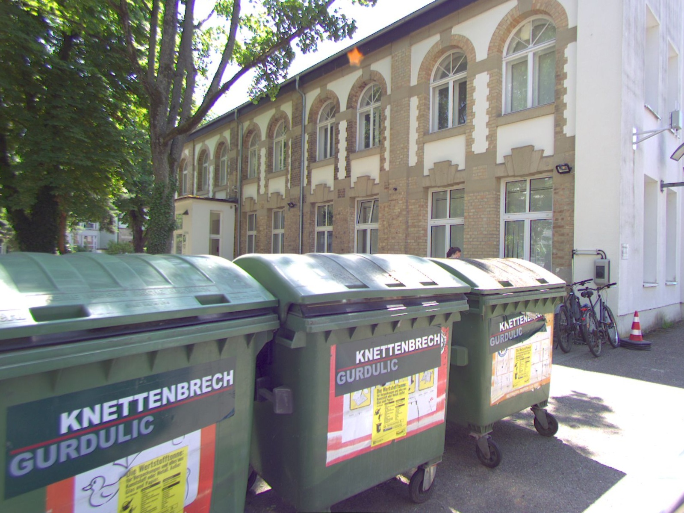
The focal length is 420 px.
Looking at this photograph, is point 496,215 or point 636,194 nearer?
point 636,194

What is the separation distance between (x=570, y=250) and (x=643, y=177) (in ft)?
9.42

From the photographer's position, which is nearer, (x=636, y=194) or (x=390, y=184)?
(x=636, y=194)

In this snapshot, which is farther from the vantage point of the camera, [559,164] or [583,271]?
[559,164]

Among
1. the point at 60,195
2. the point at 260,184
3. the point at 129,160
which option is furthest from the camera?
the point at 260,184

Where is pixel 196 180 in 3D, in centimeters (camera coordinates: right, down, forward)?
(-774, -390, 2256)

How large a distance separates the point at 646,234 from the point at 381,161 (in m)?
6.79

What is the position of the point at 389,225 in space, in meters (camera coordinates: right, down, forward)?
(1.35, -0.86, 12.09)

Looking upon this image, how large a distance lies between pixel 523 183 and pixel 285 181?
9040 millimetres

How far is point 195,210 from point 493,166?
500 inches

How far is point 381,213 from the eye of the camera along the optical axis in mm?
12477

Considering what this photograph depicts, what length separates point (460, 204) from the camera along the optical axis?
11317mm

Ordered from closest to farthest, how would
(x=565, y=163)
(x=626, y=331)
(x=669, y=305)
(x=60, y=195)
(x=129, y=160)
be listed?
(x=626, y=331), (x=565, y=163), (x=669, y=305), (x=60, y=195), (x=129, y=160)

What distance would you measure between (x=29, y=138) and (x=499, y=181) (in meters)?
12.6

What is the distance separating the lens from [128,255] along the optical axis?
5.81 ft

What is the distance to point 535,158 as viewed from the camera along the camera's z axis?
9.03 metres

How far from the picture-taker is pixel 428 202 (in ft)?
37.5

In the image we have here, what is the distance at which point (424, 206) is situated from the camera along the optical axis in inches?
446

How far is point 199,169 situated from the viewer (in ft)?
74.2

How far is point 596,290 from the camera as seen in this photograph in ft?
22.1

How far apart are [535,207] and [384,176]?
4262 millimetres

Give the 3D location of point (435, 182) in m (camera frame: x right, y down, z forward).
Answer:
(2.43, -1.84, 10.97)

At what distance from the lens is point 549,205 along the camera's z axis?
957cm
